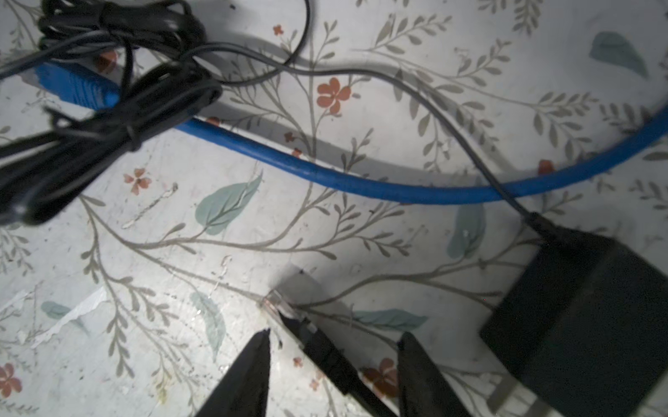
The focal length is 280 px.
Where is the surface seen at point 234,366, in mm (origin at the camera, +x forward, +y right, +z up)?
(80, -27, -40)

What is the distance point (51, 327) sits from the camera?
125 millimetres

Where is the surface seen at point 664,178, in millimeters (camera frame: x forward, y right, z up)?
(103, 120, 10)

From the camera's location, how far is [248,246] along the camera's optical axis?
0.12 metres

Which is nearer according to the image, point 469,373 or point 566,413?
point 566,413

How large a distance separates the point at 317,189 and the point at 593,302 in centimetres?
9.3

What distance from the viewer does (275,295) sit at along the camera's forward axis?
116mm

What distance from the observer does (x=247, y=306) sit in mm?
118

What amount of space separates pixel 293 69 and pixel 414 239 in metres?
0.08

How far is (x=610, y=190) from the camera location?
104 millimetres

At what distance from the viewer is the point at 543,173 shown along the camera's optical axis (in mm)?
106

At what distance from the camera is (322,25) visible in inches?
4.21

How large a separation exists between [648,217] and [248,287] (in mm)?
153

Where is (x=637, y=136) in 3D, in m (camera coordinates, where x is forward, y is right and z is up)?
(0.098, 0.106, 0.024)

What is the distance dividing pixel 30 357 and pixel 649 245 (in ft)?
0.83

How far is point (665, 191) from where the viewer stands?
10.3 centimetres

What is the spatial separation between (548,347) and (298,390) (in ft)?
0.29

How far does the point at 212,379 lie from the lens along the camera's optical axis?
12.2 centimetres

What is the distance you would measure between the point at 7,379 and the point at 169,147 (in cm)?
12.1

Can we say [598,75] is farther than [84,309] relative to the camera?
No
